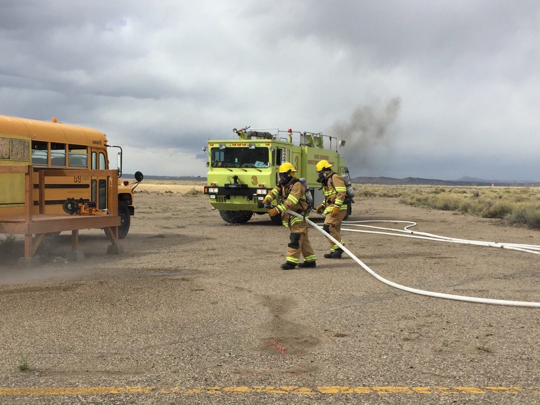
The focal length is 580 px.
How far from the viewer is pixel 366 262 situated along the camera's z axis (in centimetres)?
1086

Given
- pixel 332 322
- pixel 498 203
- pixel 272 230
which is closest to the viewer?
pixel 332 322

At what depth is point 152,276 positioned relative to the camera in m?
8.94

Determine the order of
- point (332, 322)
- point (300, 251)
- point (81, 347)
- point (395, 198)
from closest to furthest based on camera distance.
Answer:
point (81, 347) < point (332, 322) < point (300, 251) < point (395, 198)

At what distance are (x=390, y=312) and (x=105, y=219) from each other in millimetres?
6622

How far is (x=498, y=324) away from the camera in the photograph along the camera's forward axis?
6181 mm

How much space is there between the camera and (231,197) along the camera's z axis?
731 inches

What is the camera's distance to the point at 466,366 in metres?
4.73

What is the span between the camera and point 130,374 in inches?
173

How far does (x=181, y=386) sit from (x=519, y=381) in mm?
2498

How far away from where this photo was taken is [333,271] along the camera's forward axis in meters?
9.80

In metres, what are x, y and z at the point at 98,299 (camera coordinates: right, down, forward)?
(-2.14, 1.21, 7.12)

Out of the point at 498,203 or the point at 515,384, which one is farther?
the point at 498,203

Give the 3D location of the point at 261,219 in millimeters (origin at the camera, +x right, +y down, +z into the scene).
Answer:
(-327, 683, 23104)

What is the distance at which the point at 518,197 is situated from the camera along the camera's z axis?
44518 mm

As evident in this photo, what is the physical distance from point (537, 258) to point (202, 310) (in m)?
7.81

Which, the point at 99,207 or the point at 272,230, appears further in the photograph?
the point at 272,230

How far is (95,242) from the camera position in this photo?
560 inches

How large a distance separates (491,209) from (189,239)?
16.5 m

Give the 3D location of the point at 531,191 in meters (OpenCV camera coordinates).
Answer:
(32.69, -1.38, 74.05)

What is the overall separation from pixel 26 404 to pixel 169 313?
9.00 feet

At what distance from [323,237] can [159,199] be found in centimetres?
3024

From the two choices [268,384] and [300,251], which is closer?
[268,384]
